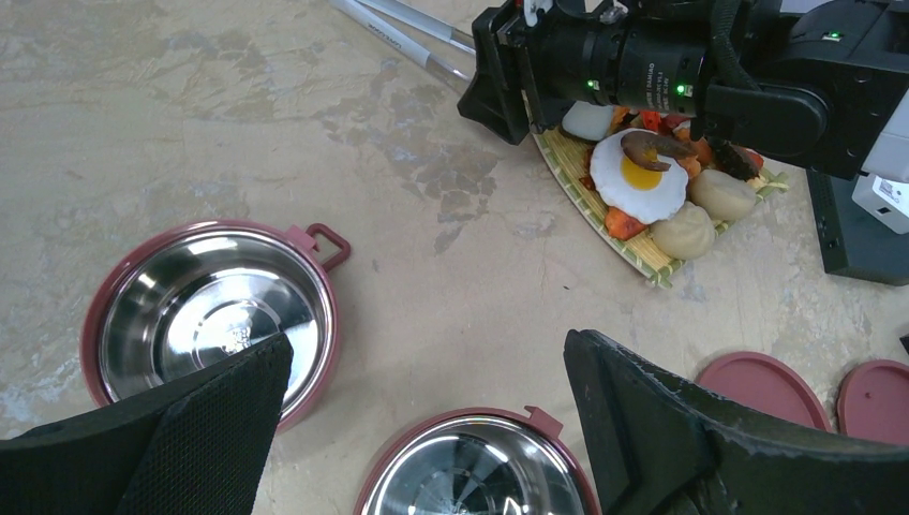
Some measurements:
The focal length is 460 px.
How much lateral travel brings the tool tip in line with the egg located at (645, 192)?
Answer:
17.2 cm right
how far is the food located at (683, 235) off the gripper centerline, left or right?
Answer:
20.7 cm right
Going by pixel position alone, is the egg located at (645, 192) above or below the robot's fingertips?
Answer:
above
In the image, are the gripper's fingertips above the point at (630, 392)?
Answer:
yes
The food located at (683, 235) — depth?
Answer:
41.0 cm
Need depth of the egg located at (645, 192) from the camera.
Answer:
40.8 cm
